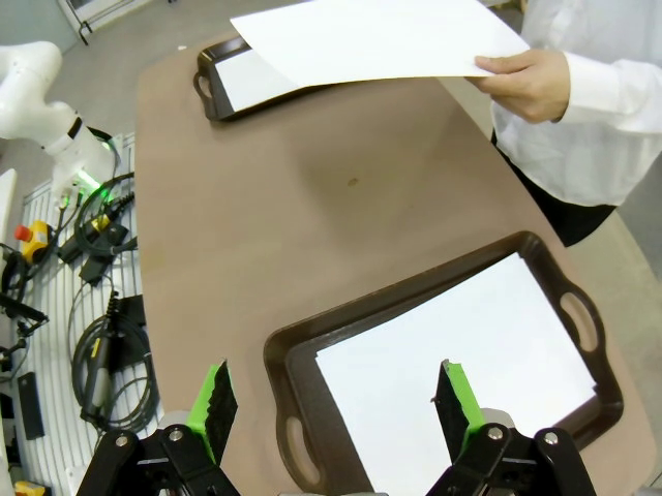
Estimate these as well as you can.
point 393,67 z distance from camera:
11.8 inches
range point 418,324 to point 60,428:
29.0 inches
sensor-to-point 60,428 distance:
22.5 inches
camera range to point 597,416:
13.9 inches
